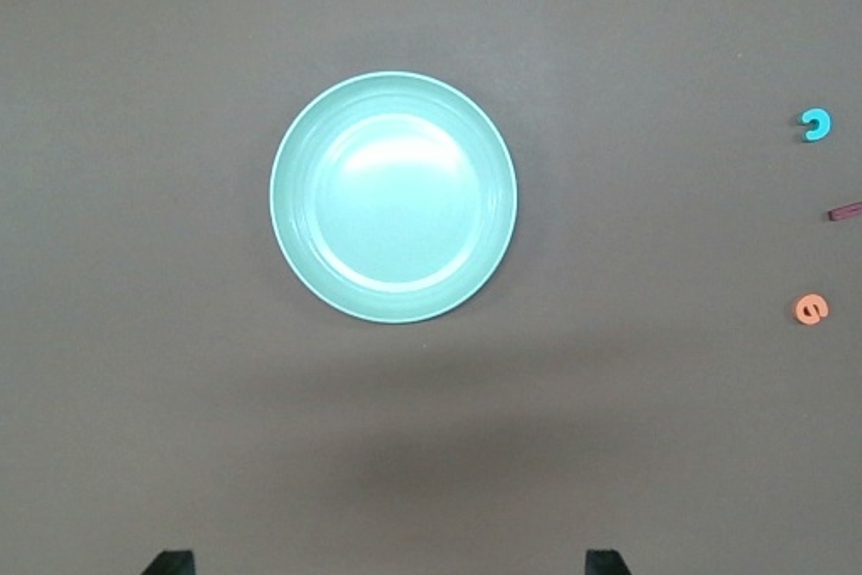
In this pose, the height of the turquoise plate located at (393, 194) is 1.9 cm.
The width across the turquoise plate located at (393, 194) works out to 19.5 cm.
